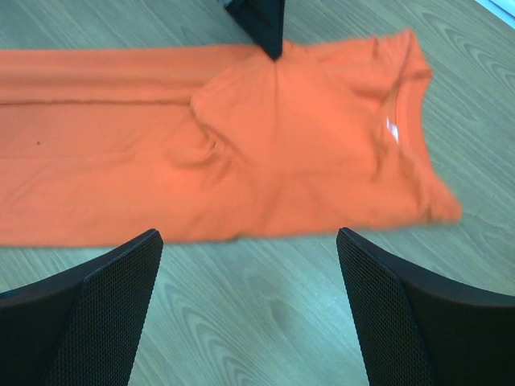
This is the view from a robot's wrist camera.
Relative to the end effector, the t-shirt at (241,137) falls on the left.
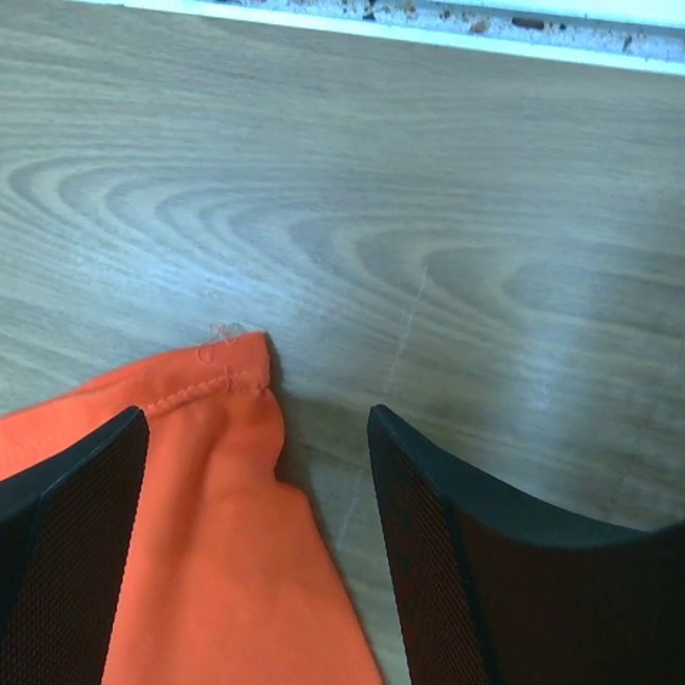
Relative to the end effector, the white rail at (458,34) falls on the right.
